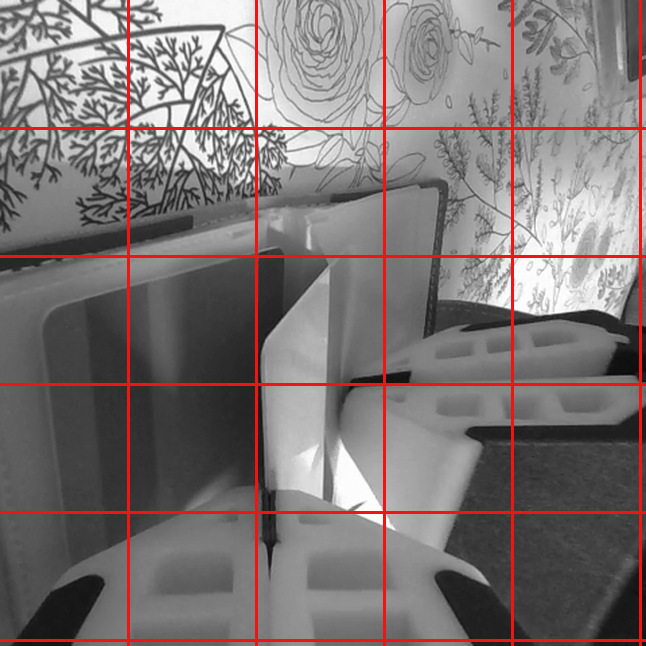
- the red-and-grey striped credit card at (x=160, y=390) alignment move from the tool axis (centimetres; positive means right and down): [-2, -2]
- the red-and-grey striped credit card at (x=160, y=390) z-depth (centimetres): 9
